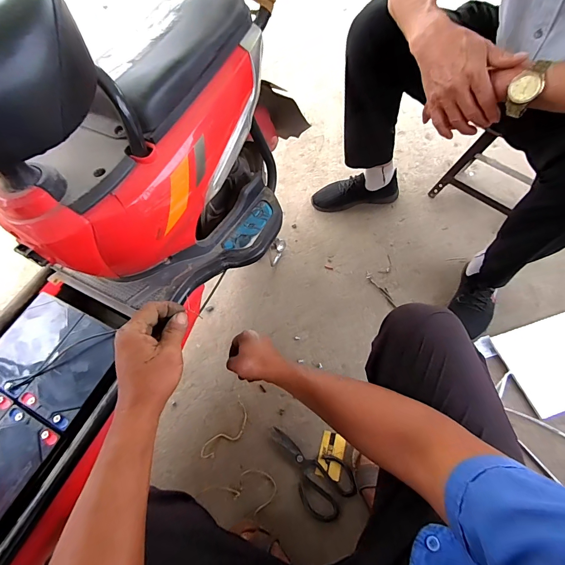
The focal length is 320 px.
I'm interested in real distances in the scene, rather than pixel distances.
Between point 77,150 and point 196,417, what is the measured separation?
22.79 inches

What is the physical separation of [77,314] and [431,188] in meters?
1.041

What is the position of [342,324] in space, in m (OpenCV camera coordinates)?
(0.154, 0.108, 0.835)

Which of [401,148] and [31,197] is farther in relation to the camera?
[401,148]

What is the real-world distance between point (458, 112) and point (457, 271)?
488 mm

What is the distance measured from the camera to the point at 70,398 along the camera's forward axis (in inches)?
17.83

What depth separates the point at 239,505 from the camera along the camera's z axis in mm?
637

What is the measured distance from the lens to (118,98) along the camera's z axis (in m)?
0.366

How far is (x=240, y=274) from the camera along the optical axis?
36.85 inches

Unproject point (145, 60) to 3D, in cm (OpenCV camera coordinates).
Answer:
(-17.7, -28.8, 41.9)

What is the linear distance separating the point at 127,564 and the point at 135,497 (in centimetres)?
4.8

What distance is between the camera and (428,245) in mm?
968

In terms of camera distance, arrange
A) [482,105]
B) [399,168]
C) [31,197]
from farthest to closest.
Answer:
[399,168]
[482,105]
[31,197]

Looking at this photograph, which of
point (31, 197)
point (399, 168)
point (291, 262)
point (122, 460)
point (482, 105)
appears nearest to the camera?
point (122, 460)

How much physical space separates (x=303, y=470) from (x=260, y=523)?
124 millimetres

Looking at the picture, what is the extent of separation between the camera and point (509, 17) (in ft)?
1.918

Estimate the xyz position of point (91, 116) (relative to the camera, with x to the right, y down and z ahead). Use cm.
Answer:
(-24.4, -21.2, 41.3)

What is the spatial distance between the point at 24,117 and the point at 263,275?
0.700m

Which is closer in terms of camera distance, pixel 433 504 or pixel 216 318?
pixel 433 504

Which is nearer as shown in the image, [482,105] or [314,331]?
[482,105]

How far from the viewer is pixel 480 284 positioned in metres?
0.766

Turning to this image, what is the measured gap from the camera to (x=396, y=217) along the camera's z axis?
1.025m

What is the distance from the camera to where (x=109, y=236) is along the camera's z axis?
398mm
